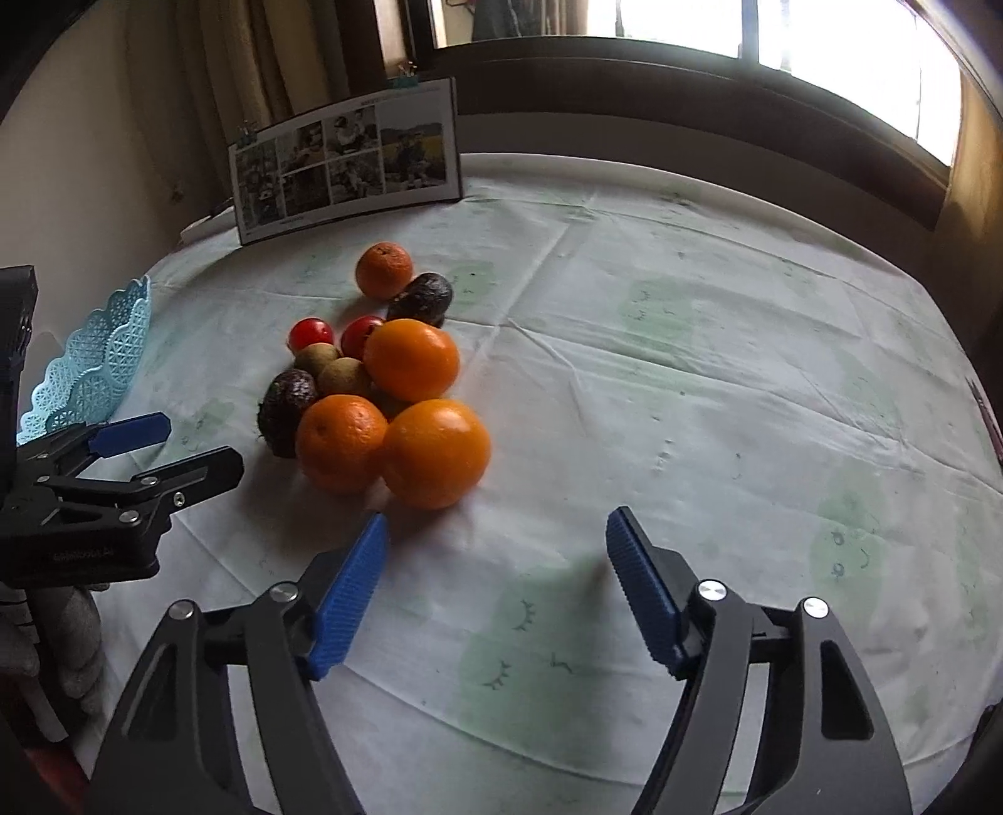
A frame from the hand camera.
Q: If the camera pans right, will the tomato at 311,329 drift toward the middle of the frame? Answer in JSON.
A: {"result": "no"}
Q: If the camera may only move in a straight line, which of the big orange at 437,448 or the tomato at 311,329 is the longer trip to bump? Answer in JSON.
A: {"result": "the tomato"}
